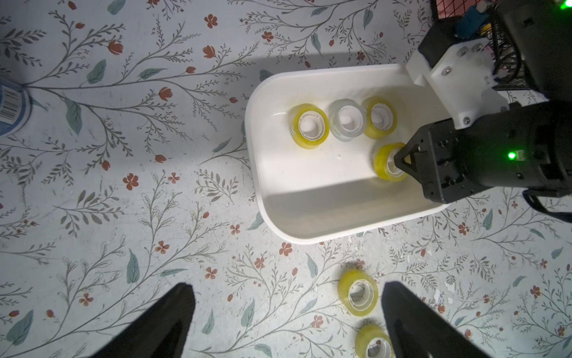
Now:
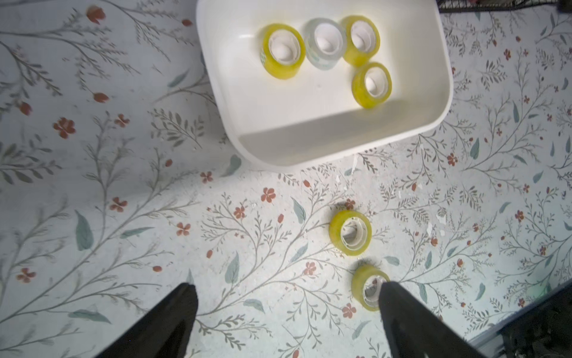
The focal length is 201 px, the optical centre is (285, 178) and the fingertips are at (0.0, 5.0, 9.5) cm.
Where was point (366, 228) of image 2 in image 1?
[373, 291]
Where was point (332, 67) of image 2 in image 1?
[351, 139]
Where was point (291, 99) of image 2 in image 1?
[313, 166]
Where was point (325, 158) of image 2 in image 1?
[336, 234]
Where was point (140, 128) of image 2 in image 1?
[187, 185]
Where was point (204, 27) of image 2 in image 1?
[249, 111]
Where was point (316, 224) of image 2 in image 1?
[326, 280]
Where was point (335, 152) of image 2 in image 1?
[346, 229]
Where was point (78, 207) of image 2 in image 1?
[131, 246]
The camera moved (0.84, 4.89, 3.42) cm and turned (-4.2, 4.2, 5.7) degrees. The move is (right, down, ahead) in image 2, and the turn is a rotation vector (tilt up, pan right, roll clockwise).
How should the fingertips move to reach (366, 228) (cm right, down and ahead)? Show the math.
In image 1: (373, 291)
Lens distortion: small, but non-square pixels can throw off triangulation
Depth by eye: about 23.9 cm
Right of the camera: about 9.7 cm
Down from the camera: about 5.6 cm
Offset = (right, down, depth) - fingertips = (9.7, 5.6, 23.9) - (0.0, 5.0, 9.5) = (9.7, 0.6, 14.4) cm
Would the fingertips close on that exact spot? no
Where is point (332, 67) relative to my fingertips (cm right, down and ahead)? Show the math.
In image 1: (351, 139)
Lens distortion: small, but non-square pixels can throw off triangulation
Depth by eye: about 24.5 cm
Right of the camera: about 5.7 cm
Down from the camera: about -12.7 cm
Offset = (right, down, depth) - fingertips = (5.7, -12.7, 24.5) - (0.0, 5.0, 9.5) = (5.7, -17.7, 15.0) cm
Would the fingertips close on that exact spot? no
